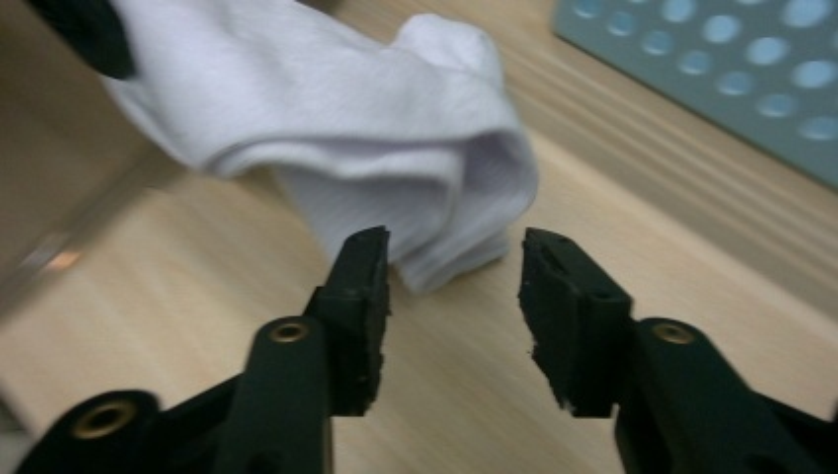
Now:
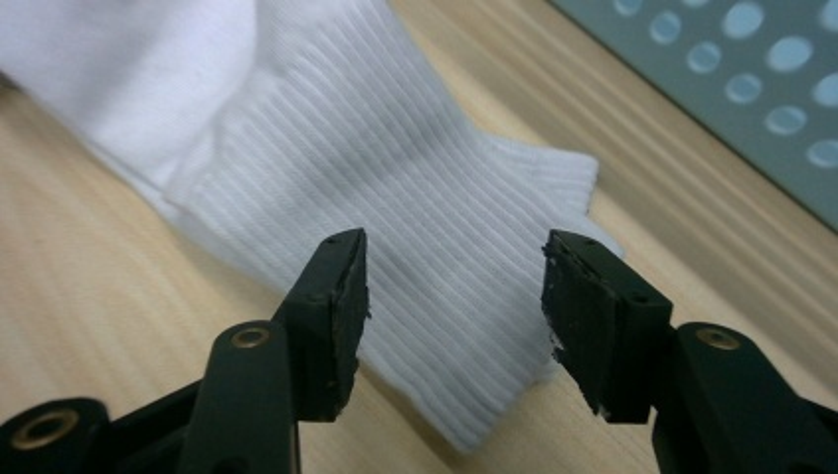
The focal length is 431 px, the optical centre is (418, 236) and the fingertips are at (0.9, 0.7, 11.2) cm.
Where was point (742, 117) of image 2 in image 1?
[738, 107]
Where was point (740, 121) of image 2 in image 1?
[737, 110]
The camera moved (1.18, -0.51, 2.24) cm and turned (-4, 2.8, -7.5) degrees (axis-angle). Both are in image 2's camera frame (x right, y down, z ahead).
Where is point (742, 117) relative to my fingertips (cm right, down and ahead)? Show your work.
Same point in image 1: (738, 107)
Lens distortion: small
Without the rotation = (738, 107) rotated by (4, -2.8, 7.5) degrees = (728, 120)
Shift in x = 728 - 742 = -14 px
Pixels from centre = 728 - 418 = 310 px
Depth = (focal length * move right - pixels from centre * move ahead) / shift = (431 * 1.18 - 310 * 2.24) / (-14) = (508.58 - 694.4) / (-14) = -185.82 / (-14) = 13.3 cm
Right of the camera = (x - centre x) * depth / focal length = (742 - 418) * 13.3 / 431 = 10.0 cm
Down from the camera = (y - centre y) * depth / focal length = (117 - 236) * 13.3 / 431 = -3.7 cm
From the fingertips = (right, down, depth) - fingertips = (10.0, -3.7, 13.3) - (0.9, 0.7, 11.2) = (9.1, -4.4, 2.1) cm
Between the fingers? no
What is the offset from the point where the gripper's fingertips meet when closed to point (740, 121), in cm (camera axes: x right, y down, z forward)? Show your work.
Same point in image 1: (737, 110)
Lens distortion: small
Without the rotation = (737, 110) rotated by (4, -2.8, 7.5) degrees = (726, 123)
Shift in x = 726 - 740 = -14 px
Pixels from centre = 726 - 418 = 308 px
Depth = (focal length * move right - pixels from centre * move ahead) / shift = (431 * 1.18 - 308 * 2.24) / (-14) = (508.58 - 689.92) / (-14) = -181.34 / (-14) = 13.0 cm
Right of the camera = (x - centre x) * depth / focal length = (740 - 418) * 13.0 / 431 = 9.7 cm
Down from the camera = (y - centre y) * depth / focal length = (121 - 236) * 13.0 / 431 = -3.5 cm
From the fingertips = (right, down, depth) - fingertips = (9.7, -3.5, 13.0) - (0.9, 0.7, 11.2) = (8.8, -4.2, 1.8) cm
Between the fingers? no
